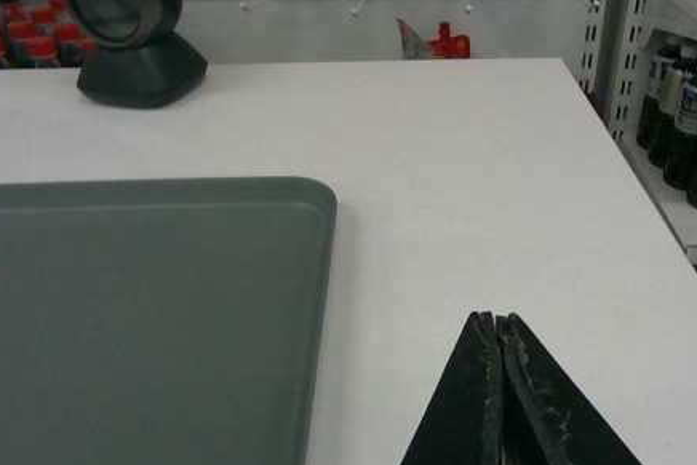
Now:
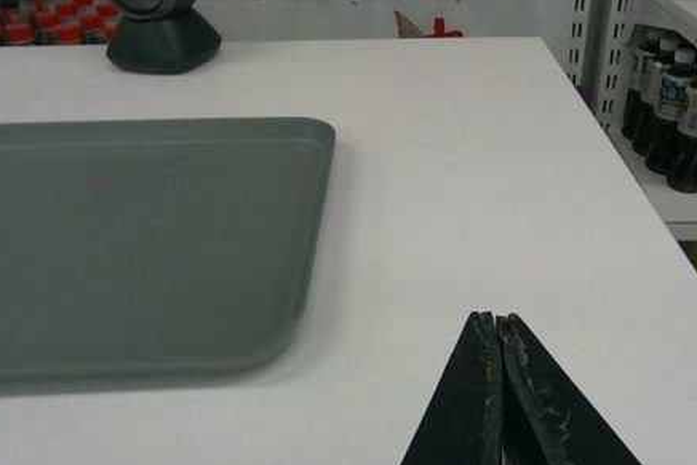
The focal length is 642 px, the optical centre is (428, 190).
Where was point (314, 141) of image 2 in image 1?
[312, 205]
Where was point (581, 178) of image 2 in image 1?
[622, 253]
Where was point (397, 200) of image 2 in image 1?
[410, 288]
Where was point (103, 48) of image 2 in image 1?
[75, 75]
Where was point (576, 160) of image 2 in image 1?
[614, 227]
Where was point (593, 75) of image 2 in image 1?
[607, 81]
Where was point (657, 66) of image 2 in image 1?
[678, 74]
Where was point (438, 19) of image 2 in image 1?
[443, 24]
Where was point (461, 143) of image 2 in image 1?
[480, 203]
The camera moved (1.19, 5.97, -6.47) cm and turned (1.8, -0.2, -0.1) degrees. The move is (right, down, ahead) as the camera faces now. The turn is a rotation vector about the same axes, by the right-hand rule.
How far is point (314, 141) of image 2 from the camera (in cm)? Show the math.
Match in image 1: (312, 205)
Lens distortion: small
Corrected for the turn = (312, 205) rotated by (-1.8, 0.2, 0.1) degrees = (314, 225)
Disparity in y = 225 − 141 = 84 px
Pixels from centre = 225 − 190 = 35 px
Depth = (focal length × move down − pixels from centre × move ahead) ÷ disparity = (642 × 5.97 − 35 × (-6.47)) ÷ 84 = (3832.74 − (-226.45)) ÷ 84 = 4059.19 ÷ 84 = 48.3 cm
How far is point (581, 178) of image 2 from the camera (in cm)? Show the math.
Match in image 1: (622, 253)
Lens distortion: small
Corrected for the turn = (622, 253) rotated by (-1.8, 0.2, 0.1) degrees = (625, 274)
Disparity in y = 274 − 178 = 96 px
Pixels from centre = 274 − 190 = 84 px
Depth = (focal length × move down − pixels from centre × move ahead) ÷ disparity = (642 × 5.97 − 84 × (-6.47)) ÷ 96 = (3832.74 − (-543.48)) ÷ 96 = 4376.22 ÷ 96 = 45.6 cm
